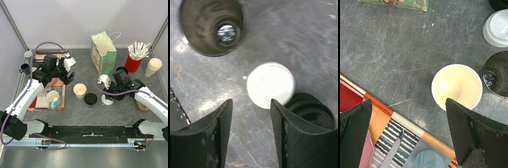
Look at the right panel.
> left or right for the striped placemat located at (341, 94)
Left
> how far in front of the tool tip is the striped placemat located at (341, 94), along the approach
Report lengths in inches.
5.7 in
